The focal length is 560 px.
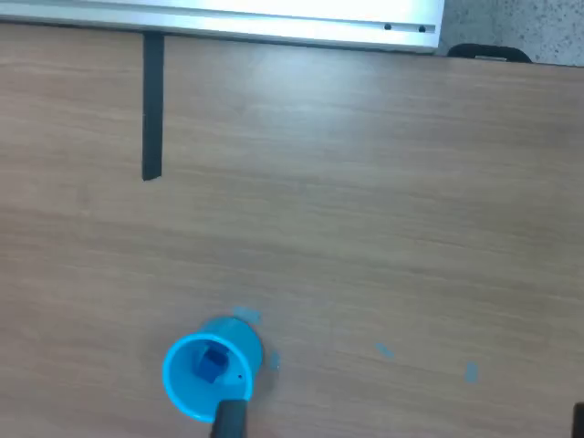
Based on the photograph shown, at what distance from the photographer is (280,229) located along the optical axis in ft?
2.003

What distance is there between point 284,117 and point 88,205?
25.6 cm

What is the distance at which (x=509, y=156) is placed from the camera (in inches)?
21.56

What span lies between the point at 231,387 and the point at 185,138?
28.9cm

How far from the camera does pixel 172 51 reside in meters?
0.595

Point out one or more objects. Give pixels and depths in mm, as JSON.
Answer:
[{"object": "dark blue cube", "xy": [212, 362], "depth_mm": 627}, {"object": "dark strip", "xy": [152, 109], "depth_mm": 614}]

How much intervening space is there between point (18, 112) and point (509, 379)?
617 millimetres

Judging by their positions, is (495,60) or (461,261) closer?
(495,60)

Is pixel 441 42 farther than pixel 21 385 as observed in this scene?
Yes

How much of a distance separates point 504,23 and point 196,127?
2.951 ft

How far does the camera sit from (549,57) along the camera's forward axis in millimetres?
1226

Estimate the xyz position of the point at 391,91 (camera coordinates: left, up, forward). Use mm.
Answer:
(-100, 129, 557)

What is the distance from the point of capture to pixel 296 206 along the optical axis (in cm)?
60.2

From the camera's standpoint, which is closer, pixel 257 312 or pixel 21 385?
pixel 257 312

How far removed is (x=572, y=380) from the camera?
0.581 metres

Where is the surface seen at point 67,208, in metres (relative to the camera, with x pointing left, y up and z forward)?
(0.263, 0.014, 0.659)

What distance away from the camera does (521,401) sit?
1.955 feet

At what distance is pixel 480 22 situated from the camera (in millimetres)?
1229
